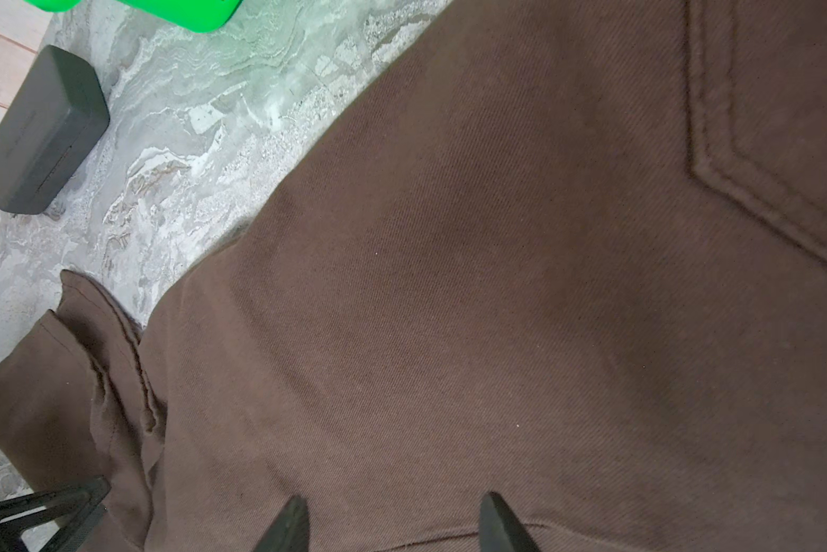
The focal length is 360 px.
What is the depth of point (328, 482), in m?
0.21
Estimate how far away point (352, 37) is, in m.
0.21
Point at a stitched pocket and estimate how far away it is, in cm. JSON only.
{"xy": [805, 73], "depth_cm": 8.7}
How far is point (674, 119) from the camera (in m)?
0.10
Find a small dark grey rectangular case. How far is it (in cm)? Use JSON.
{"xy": [53, 124], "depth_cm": 29.8}
